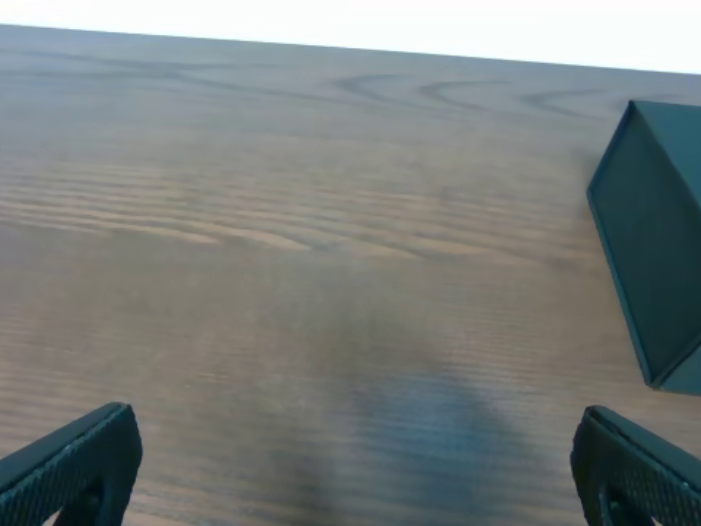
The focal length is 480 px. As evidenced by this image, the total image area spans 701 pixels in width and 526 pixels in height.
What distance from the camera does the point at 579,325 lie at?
0.289 meters

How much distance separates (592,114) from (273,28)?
372 millimetres

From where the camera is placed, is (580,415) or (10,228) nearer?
(580,415)

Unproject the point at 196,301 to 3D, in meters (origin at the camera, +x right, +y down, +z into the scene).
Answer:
(-0.093, 0.023, 0.287)

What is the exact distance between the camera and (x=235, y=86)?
484 mm

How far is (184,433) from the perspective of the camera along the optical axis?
231 mm

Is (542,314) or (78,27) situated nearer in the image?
(542,314)

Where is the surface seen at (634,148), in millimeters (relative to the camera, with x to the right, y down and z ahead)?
(188, -76, 311)

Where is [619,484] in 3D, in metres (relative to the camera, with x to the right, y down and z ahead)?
(0.046, 0.038, 0.079)

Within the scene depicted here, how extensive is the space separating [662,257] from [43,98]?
52.7 cm

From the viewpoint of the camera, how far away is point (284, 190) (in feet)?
1.207

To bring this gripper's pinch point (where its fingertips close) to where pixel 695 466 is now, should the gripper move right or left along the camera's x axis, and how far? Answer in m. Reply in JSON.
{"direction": "right", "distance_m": 0.050}

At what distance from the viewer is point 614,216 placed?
0.330 metres

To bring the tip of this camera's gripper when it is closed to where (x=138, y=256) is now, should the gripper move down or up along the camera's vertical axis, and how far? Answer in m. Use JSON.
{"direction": "up", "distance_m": 0.038}

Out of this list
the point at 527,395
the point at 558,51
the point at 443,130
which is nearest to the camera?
the point at 527,395

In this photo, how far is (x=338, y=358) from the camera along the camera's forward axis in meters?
0.265

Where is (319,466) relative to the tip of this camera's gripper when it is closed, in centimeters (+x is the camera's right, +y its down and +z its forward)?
(-1.4, 6.2, 12.7)

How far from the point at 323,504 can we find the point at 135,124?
0.363 m

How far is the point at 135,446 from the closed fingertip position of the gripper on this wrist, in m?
0.044

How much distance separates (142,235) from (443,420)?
0.753ft

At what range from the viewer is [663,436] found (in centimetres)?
24.1

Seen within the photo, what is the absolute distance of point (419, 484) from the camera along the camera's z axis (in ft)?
0.719

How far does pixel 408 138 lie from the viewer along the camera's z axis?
0.431m

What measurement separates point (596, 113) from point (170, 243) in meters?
0.431

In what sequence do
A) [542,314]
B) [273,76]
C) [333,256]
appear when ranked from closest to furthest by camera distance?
[542,314] → [333,256] → [273,76]

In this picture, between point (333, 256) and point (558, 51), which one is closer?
point (333, 256)

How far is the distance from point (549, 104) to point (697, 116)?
0.194 metres
